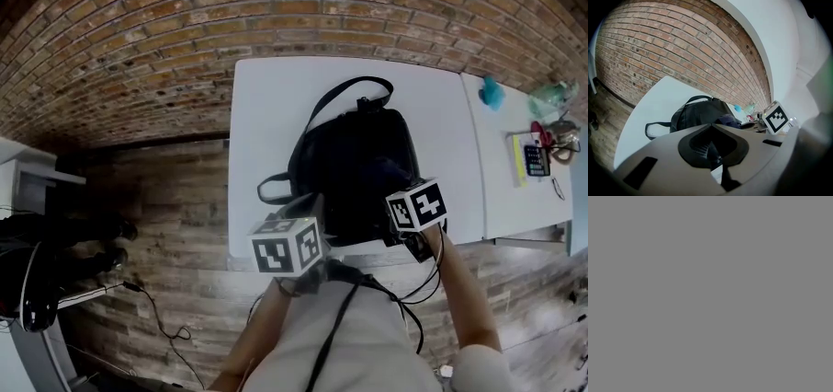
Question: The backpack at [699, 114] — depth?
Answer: Around 0.229 metres.

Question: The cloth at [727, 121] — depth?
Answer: Around 0.212 metres.

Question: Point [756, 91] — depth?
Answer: Around 0.800 metres.

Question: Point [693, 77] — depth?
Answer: Around 0.486 metres.

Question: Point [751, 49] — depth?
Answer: Around 0.409 metres.

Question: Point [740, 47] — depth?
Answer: Around 0.394 metres.

